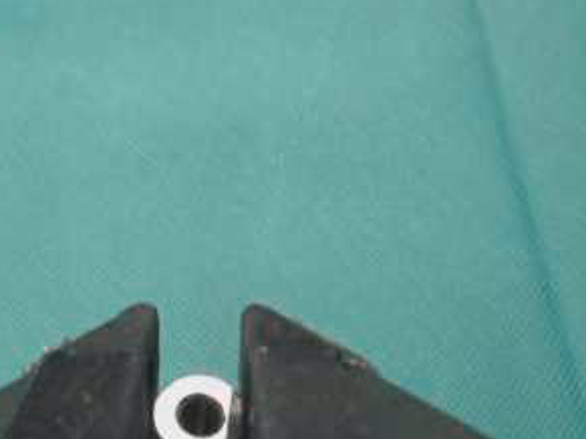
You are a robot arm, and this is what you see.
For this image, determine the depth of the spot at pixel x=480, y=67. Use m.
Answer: It's about 0.313 m away.
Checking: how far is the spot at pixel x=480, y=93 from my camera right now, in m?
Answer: Looks like 0.309 m.
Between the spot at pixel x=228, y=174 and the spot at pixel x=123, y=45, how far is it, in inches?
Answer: Just about 1.7 in.
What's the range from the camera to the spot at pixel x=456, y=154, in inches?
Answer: The spot at pixel x=456, y=154 sits about 11.7 in away.
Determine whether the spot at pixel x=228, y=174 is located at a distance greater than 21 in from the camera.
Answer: No.
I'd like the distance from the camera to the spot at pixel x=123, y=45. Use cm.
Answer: I'd estimate 30.8 cm.
